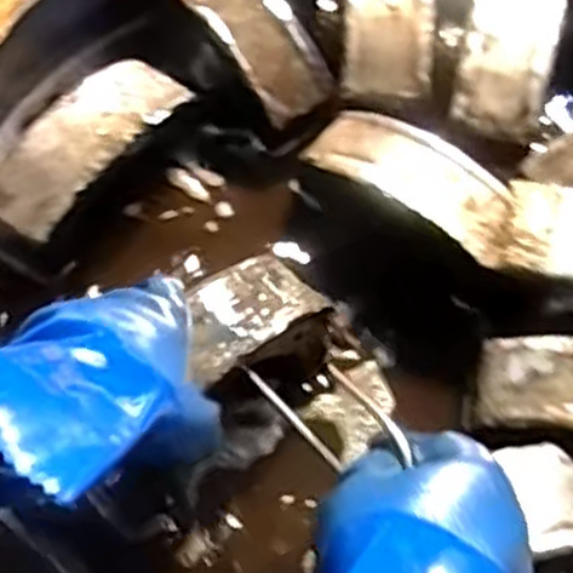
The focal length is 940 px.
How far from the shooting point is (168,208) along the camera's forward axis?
66.0 centimetres

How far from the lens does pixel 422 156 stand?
636mm

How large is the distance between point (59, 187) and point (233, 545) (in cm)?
24.9

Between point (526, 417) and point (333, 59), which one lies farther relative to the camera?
point (333, 59)

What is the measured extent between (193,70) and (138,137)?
0.09 metres

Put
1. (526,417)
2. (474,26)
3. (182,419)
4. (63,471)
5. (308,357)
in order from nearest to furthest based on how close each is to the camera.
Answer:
(63,471) → (182,419) → (526,417) → (308,357) → (474,26)

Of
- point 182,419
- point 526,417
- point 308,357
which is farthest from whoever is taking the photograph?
point 308,357

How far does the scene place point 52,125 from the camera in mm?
630

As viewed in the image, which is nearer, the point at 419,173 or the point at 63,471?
the point at 63,471

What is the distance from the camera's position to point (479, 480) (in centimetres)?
37.7

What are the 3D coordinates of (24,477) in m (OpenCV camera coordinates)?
(-0.101, 0.074, 0.364)

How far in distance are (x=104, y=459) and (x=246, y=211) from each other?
31.0cm

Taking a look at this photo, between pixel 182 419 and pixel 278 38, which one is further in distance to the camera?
pixel 278 38

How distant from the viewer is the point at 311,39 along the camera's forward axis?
0.69 m

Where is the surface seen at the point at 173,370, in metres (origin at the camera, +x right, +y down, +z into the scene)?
(-0.058, 0.043, 0.486)

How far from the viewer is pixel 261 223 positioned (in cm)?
66.2

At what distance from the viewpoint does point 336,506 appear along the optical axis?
1.260ft

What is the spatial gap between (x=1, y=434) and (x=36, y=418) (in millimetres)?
17

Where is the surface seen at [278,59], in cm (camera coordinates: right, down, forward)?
(-0.6, -16.1, 67.3)

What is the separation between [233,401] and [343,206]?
6.32 inches

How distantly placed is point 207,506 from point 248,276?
0.14 m

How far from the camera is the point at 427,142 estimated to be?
0.63 meters

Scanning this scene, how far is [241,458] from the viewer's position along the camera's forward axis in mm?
577
